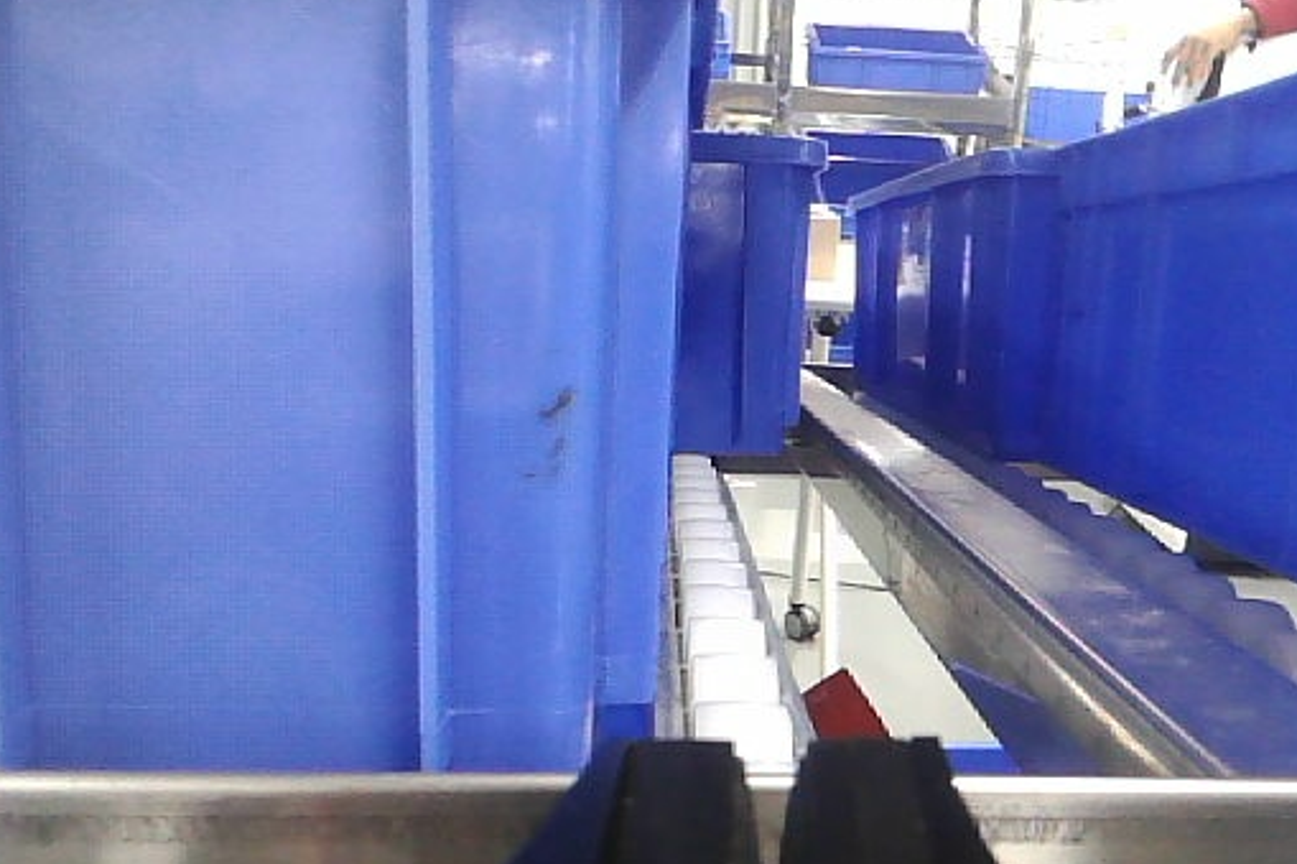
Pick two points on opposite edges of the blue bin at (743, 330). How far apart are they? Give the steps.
True size ≈ 18.2 cm
Opposite edges: (734, 453), (759, 135)
Size in pixels = √((759 - 734)² + (453 - 135)²) = 319 px
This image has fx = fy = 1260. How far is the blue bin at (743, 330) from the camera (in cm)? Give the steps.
Distance = focal length × true size / size in pixels = 1260 × 18.2 / 319 = 71.9 cm
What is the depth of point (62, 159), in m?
0.188
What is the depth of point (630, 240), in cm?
23.7
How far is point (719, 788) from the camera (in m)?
0.099
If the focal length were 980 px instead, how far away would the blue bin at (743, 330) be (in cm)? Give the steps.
Distance = focal length × true size / size in pixels = 980 × 18.2 / 319 = 55.9 cm
